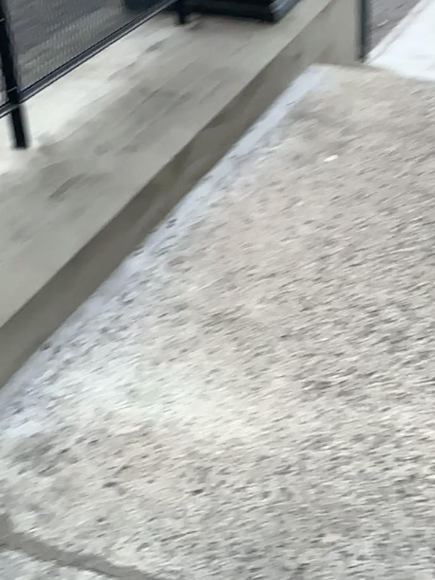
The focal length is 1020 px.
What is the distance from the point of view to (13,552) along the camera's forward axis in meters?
1.87

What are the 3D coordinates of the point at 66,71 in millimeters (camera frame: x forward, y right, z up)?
(3258, -481, 698)

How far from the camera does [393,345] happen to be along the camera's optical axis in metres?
2.32

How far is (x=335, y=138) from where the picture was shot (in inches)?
129

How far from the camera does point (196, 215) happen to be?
286 centimetres

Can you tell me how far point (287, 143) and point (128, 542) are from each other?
170cm

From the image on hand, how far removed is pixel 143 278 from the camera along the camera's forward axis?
2599 millimetres

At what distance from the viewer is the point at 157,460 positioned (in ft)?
6.71

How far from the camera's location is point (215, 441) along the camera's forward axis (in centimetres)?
208

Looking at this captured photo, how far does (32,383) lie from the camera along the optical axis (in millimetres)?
2264

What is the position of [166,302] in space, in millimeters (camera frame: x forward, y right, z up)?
(2507, -121, -28)

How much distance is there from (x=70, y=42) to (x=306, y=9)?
1121 mm

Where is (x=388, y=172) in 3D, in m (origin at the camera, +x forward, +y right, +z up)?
(3.05, 0.52, 0.36)

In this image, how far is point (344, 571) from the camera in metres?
1.78
